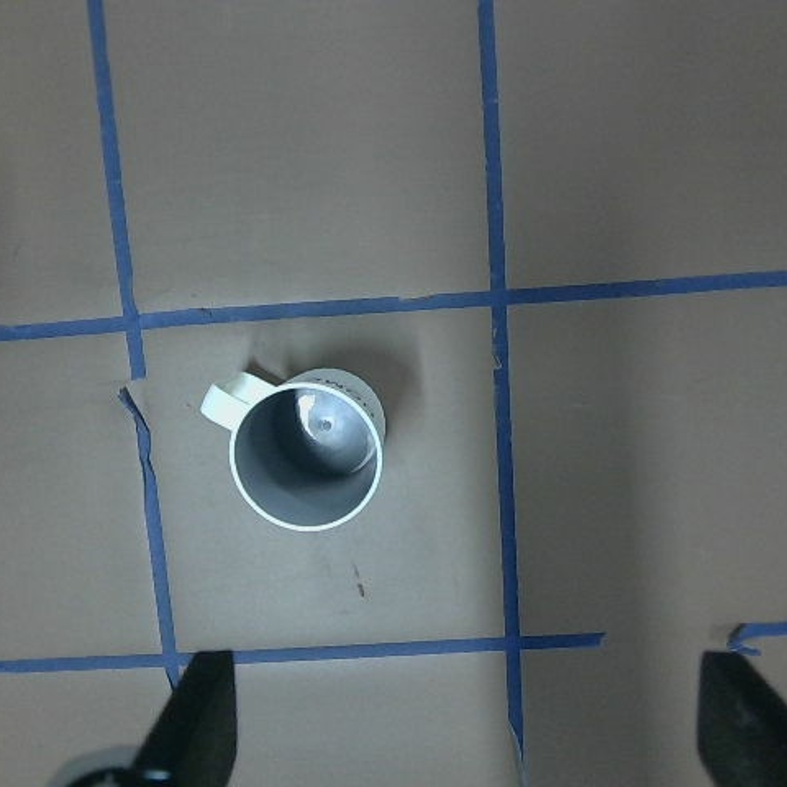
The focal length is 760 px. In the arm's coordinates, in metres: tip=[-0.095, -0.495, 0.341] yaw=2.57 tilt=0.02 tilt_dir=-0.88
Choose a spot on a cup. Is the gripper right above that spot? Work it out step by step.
Cup: at (305, 454)
Going straight down, the gripper lands at: (435, 426)
Offset right in the image ≈ -0.088 m
Offset up in the image ≈ -0.019 m
Image right, in the arm's axes = (cos(yaw), sin(yaw)) = (cos(2.57), sin(2.57)) = (-0.841, 0.541)
Image up, in the arm's axes = (-sin(yaw), cos(yaw)) = (-0.541, -0.841)
Move = offset right · image right + offset up · image up = -0.088 · (-0.841, 0.541) + (-0.019) · (-0.541, -0.841) = (0.084, -0.032) m
New position = tip + move = (-0.095, -0.495) + (0.084, -0.032) = (-0.011, -0.527) m
Distance to move = √(0.084² + (-0.032)²) = 0.090 m
Lined up (within 0.02 m)? 0.090 ≥ 0.02, so no
